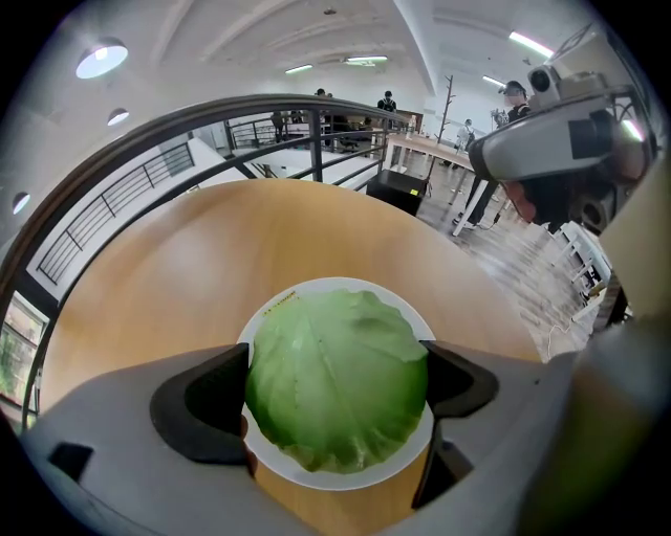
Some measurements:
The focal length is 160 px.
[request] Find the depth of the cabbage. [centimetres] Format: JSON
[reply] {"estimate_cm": 6.6}
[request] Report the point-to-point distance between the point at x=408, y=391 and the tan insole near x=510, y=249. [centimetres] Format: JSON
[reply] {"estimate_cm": null}
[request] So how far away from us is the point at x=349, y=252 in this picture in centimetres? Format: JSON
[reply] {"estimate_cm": 17.0}
